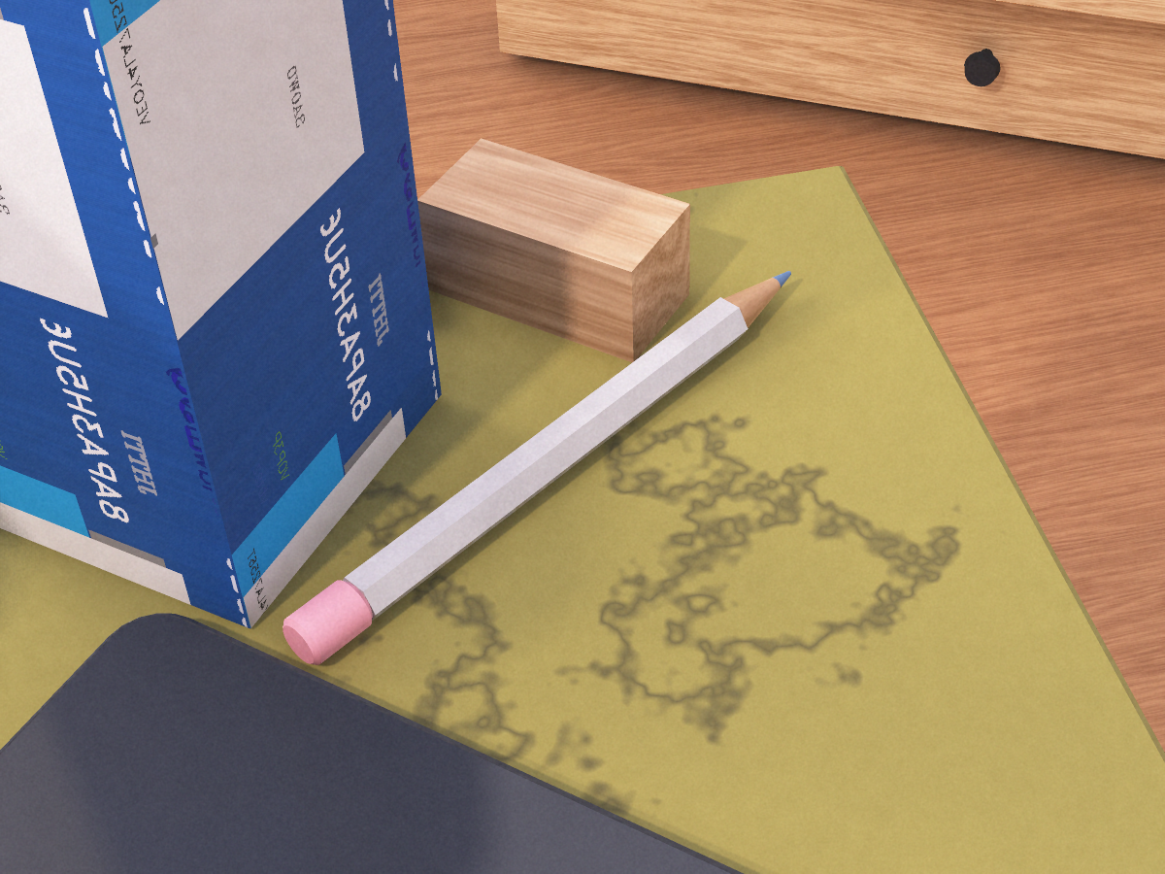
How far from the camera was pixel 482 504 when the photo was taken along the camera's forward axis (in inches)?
13.96

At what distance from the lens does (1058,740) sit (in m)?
0.32

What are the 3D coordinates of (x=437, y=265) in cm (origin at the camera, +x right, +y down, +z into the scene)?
(-3.3, -3.9, 41.0)

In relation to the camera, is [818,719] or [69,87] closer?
[69,87]

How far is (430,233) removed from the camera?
405 mm

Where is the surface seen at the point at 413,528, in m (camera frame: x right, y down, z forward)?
(-0.033, 0.018, 0.350)

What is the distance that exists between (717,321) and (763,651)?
3.30 inches

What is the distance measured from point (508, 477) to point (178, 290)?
0.09 meters

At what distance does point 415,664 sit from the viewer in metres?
0.34

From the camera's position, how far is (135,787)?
12.25 inches

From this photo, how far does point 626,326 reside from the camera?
0.39 meters

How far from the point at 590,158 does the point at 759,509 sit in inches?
44.87

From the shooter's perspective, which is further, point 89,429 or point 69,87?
point 89,429

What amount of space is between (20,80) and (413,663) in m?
0.13

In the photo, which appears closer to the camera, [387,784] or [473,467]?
[387,784]

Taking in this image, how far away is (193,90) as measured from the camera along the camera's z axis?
0.912 ft

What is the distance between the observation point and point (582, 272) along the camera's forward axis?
15.24 inches
